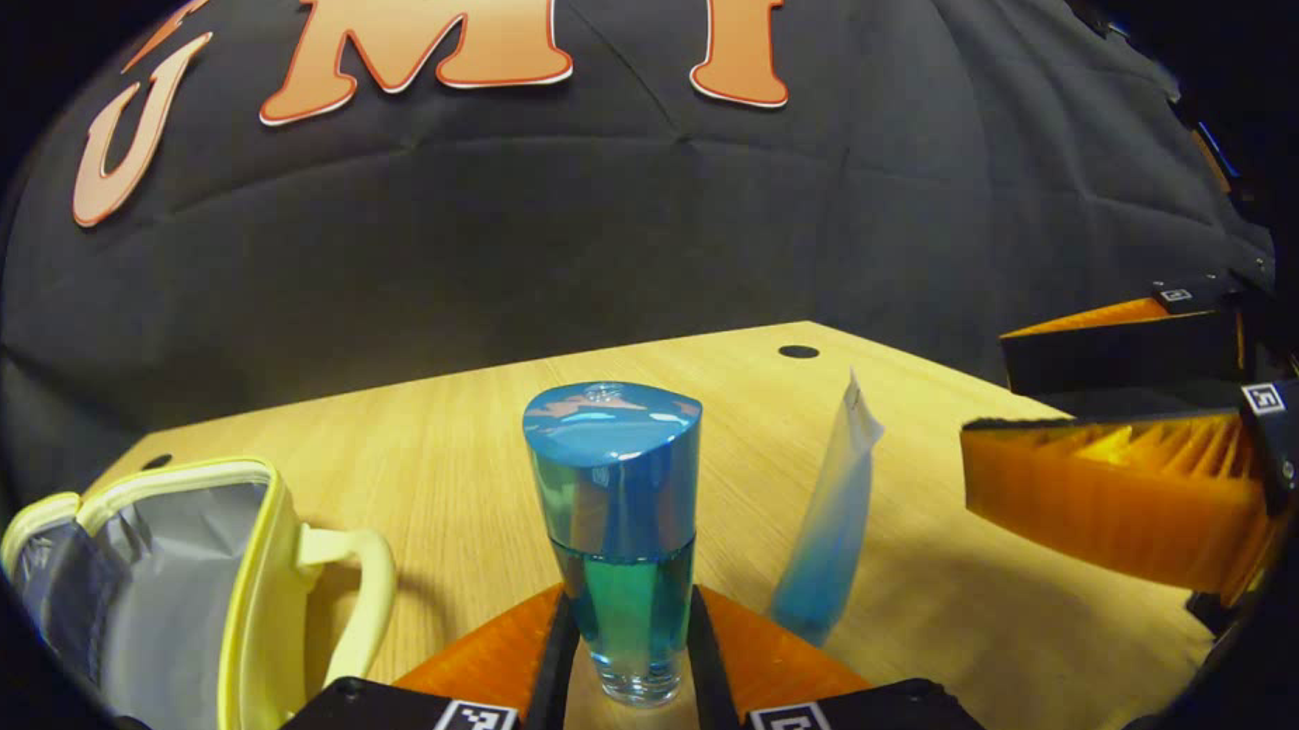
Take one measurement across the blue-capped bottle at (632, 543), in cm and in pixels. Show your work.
Physical size ≈ 3.3 cm
Edges: (551, 539), (693, 547)
Size in the image = √((693 − 551)² + (547 − 539)²) = 142 px
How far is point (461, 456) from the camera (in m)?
0.365
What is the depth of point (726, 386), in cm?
48.1
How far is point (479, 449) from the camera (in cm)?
37.5
